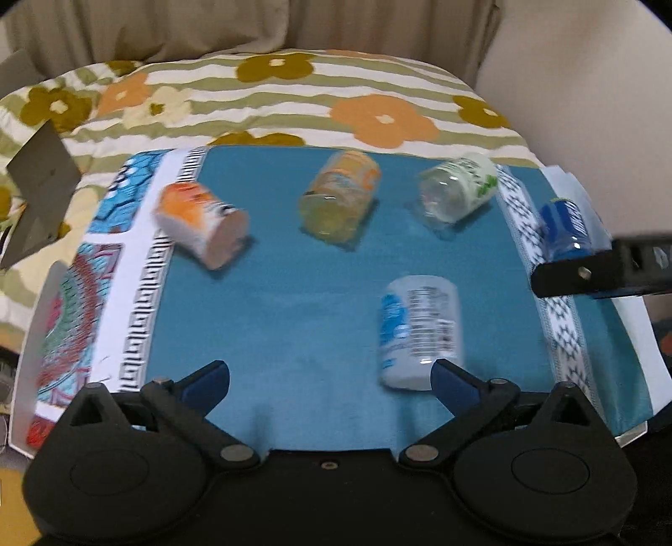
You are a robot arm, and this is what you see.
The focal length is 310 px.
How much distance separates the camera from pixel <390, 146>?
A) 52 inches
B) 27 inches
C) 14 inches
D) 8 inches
B)

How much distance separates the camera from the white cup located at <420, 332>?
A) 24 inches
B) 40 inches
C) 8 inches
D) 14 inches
C)

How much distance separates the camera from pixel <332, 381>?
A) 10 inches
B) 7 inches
A)

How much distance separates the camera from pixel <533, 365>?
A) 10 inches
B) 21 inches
A)

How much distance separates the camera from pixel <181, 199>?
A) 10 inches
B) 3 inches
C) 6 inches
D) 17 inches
A)

